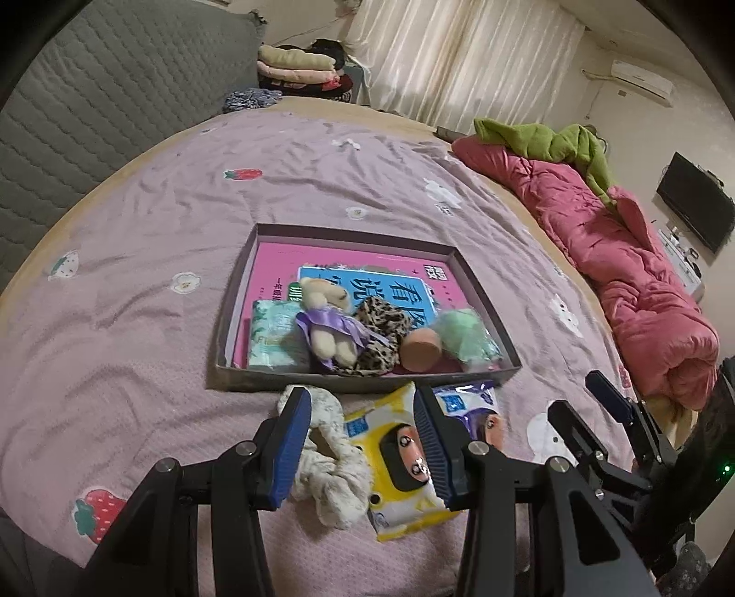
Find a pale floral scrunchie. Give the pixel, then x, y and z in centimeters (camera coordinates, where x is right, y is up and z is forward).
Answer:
[331,469], at (-2.3, -10.2, 17.4)

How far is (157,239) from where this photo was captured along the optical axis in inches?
11.83

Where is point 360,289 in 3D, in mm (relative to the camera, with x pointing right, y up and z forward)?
(-4, 38, 340)

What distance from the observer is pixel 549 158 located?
76.8cm

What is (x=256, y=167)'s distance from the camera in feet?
1.58

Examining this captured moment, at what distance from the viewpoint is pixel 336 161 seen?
0.57m

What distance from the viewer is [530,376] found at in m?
0.32

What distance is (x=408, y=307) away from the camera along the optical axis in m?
0.34

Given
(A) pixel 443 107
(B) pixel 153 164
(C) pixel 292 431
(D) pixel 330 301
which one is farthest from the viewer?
(A) pixel 443 107

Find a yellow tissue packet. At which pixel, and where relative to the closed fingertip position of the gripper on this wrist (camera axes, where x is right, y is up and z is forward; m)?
(395, 459), offset (0.024, -0.070, 0.063)

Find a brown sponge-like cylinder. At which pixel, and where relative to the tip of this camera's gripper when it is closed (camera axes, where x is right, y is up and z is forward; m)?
[421,352], offset (0.053, 0.006, 0.127)

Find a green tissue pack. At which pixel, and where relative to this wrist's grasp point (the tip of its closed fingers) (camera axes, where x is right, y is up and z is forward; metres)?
(271, 335), offset (-0.078, 0.022, 0.099)

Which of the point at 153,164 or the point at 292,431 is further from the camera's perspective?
the point at 153,164

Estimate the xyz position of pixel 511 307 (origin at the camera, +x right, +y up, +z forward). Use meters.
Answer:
(0.228, 0.021, 0.397)

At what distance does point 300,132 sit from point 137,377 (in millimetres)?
756

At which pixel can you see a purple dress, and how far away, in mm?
(329, 322), 220 mm

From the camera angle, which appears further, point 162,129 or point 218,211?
point 162,129

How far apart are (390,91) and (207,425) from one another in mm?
2897

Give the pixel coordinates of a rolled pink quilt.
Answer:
(620, 257)

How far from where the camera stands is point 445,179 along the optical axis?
2.228 feet

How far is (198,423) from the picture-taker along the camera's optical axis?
0.620ft

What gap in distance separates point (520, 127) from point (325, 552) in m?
1.26

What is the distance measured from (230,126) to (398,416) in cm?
85.6
